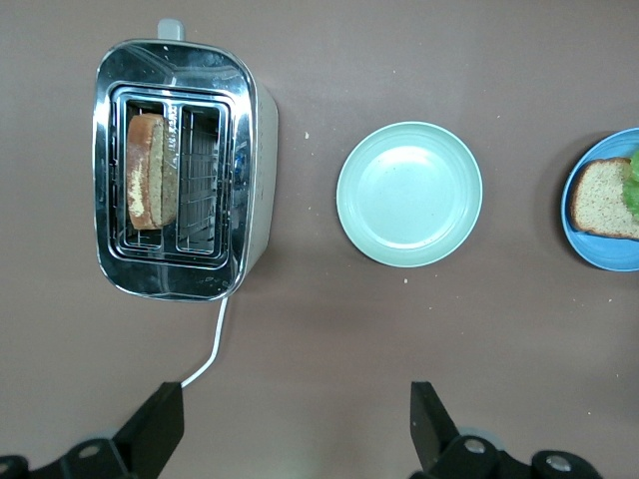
To aim at the toaster at column 261, row 131, where should the TCP go, across and up or down, in inches?
=> left 2.1 / up 6.1
Forward gap along the tool axis between gripper tips and the toaster at column 261, row 131, in inches? Digits only.
=> 9.4
